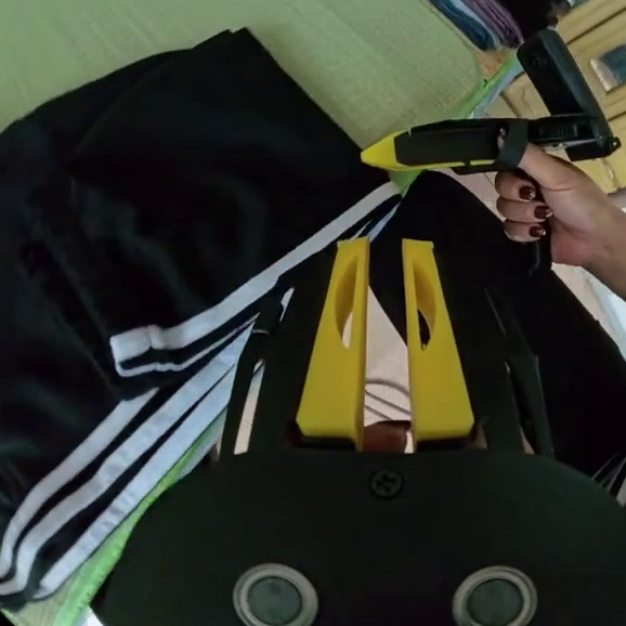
<question>Give me the range from the camera to the point at x=570, y=182. (Unit: m)</question>
<answer>0.137</answer>
<question>Which is at a greater distance from the camera, the point at x=441, y=416 or the point at x=170, y=161?</question>
<answer>point at x=170, y=161</answer>
<question>What is the Euclidean distance between the point at x=213, y=122 and the point at x=139, y=109 in m?</question>
<answer>0.063</answer>
